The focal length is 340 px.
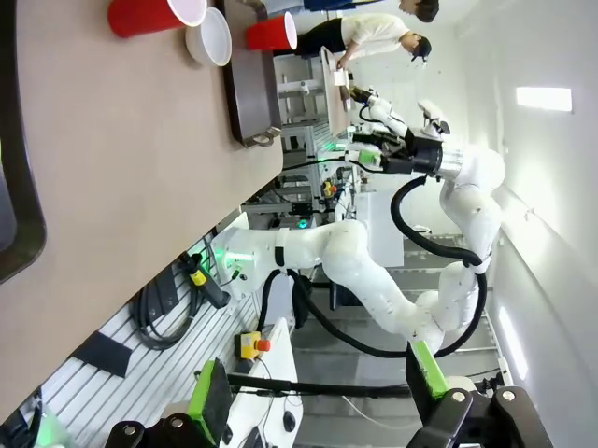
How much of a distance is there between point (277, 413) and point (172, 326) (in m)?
0.630

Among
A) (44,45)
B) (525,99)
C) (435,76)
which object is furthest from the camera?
(435,76)

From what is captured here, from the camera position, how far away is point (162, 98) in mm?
551

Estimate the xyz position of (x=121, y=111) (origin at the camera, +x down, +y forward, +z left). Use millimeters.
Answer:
(-179, 441, 255)

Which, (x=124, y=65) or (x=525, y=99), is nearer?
(x=124, y=65)

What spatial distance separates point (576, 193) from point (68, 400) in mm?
3143

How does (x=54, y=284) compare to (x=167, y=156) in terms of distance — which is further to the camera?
(x=167, y=156)

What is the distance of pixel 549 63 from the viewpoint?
2.118 metres

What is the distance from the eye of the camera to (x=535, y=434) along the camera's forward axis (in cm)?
6.5

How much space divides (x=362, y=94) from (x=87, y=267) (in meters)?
2.294

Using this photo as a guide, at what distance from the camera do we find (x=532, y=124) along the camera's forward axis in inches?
103.21

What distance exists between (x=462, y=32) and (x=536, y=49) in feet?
6.351

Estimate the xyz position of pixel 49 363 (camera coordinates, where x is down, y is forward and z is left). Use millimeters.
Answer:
(148, 290, 271)

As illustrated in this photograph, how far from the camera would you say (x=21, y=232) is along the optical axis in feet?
0.817

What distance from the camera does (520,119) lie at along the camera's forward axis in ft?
9.254

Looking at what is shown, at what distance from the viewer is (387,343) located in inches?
125.77

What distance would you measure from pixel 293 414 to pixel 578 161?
2.696 m

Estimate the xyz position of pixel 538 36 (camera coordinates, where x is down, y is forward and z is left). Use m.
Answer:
(-1.835, 2.183, -2.330)

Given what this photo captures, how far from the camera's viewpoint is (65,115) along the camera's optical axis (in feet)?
1.075

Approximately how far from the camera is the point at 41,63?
0.272 metres

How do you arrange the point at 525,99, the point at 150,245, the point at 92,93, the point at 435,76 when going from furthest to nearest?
the point at 435,76, the point at 525,99, the point at 150,245, the point at 92,93

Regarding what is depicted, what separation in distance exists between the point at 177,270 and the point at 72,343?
0.368m
